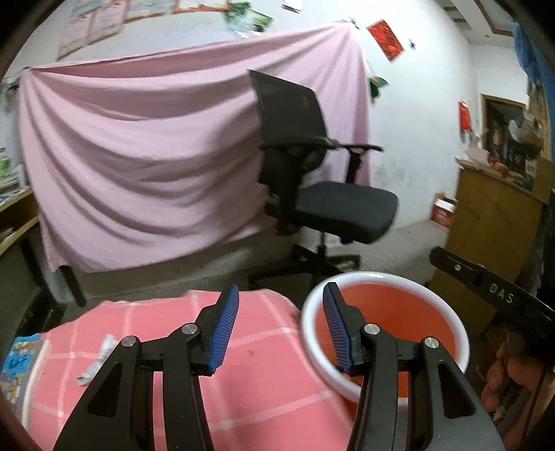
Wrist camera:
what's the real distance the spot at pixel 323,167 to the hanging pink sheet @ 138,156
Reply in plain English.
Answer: Estimated: 34.3 inches.
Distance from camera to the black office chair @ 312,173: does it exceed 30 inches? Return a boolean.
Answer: True
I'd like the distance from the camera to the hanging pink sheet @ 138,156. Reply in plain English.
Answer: The depth is 26.4 inches.
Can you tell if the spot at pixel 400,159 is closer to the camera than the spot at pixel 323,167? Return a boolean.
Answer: False
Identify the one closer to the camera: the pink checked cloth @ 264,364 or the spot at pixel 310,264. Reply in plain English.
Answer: The pink checked cloth @ 264,364 is the nearer one.
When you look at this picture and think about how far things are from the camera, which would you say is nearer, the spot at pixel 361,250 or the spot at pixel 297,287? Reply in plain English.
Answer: The spot at pixel 297,287 is closer to the camera.
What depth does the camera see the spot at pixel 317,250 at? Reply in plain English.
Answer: Roughly 36.2 inches.
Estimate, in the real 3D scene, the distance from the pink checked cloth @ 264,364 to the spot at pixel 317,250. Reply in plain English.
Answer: 29.3 inches or so.
